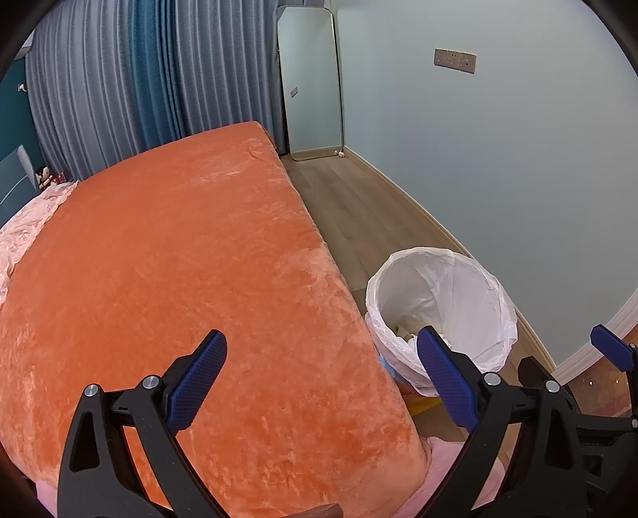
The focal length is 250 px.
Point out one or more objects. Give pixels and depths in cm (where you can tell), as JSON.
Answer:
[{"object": "pink quilt", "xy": [28, 227]}, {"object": "orange bed cover", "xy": [180, 259], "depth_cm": 45.7}]

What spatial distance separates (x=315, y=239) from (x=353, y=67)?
172.6cm

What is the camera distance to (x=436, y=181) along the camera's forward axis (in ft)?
3.760

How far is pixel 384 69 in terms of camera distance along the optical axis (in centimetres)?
116.2

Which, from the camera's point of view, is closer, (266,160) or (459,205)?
(266,160)

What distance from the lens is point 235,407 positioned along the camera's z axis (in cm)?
25.6

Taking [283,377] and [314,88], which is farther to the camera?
[314,88]

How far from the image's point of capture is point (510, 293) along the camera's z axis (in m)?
0.832

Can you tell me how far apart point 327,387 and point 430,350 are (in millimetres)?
223

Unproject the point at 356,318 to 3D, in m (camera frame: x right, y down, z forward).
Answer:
(0.056, 0.090, 0.365)

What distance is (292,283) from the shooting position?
1.328 feet

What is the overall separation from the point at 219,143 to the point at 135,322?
96.7 cm

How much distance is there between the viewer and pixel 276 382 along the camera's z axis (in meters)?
0.284

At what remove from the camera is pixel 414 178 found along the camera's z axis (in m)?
1.318

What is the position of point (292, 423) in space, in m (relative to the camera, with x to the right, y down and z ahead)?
(-0.032, 0.195, 0.243)

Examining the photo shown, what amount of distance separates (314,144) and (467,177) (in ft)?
4.852

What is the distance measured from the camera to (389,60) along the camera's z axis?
1.077 m

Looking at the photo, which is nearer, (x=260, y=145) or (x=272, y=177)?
(x=272, y=177)
